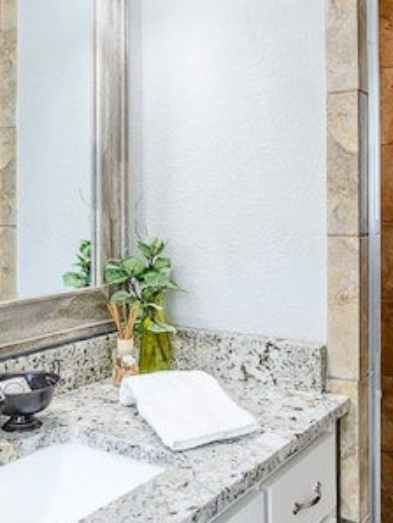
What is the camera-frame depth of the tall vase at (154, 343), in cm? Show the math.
Opposite edges: (156, 305), (156, 372)
Real span parallel to the image plane ≈ 16.7 cm
Span in the image = 372 - 305 = 67 px
Focal length ≈ 590 px
Distance = focal length × real span / span in the image = 590 × 16.7 / 67 = 147.1 cm
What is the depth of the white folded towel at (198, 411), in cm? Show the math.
Opposite edges: (119, 387), (260, 427)
Real span parallel to the image plane ≈ 29.3 cm
Span in the image = √((260 - 119)² + (427 - 387)²) = 147 px
Distance = focal length × real span / span in the image = 590 × 29.3 / 147 = 117.6 cm
